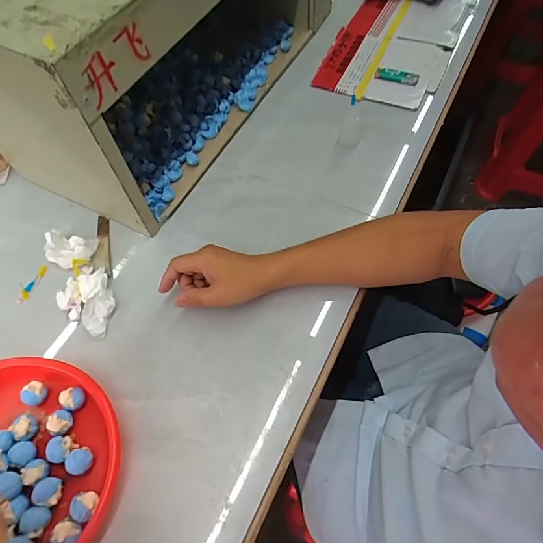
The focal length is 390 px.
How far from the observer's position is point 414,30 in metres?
0.80

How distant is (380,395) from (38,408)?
0.45m

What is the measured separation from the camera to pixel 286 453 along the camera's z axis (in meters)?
0.44

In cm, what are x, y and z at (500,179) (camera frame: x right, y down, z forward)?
(78.8, -31.6, 133.8)

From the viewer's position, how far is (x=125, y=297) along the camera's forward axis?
0.54m

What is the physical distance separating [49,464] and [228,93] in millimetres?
622

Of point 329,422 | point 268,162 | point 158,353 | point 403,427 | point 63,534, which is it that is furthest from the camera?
point 268,162

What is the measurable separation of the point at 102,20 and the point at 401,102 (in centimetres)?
51.5

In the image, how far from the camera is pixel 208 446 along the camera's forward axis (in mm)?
449

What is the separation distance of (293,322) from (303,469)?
9.53 inches

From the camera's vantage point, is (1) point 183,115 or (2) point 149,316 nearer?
(2) point 149,316

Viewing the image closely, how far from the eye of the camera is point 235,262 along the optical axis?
0.49 metres

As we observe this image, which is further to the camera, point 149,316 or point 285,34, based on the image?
point 285,34

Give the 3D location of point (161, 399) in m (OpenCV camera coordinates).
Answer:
(-0.136, 0.158, 0.479)

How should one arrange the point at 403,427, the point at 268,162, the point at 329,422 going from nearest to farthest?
the point at 403,427 < the point at 329,422 < the point at 268,162

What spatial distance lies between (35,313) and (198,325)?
0.781ft

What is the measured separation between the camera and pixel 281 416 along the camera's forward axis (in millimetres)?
463

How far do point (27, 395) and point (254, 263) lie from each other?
31.4 cm

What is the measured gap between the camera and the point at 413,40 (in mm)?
790

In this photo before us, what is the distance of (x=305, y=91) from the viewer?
2.374 ft

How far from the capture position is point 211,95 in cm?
69.5

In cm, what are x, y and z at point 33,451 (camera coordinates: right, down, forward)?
(-27.0, 20.3, 44.0)

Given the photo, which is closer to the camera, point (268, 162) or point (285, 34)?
point (268, 162)
